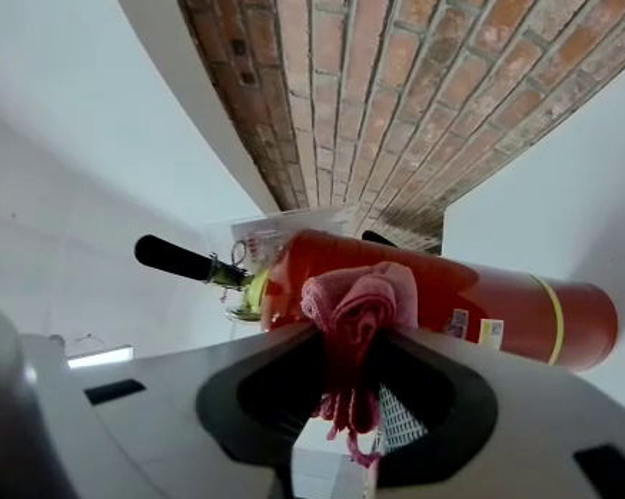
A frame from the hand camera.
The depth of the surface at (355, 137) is 485 millimeters.
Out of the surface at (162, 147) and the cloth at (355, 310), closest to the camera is the cloth at (355, 310).
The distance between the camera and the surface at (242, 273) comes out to 211 millimeters.
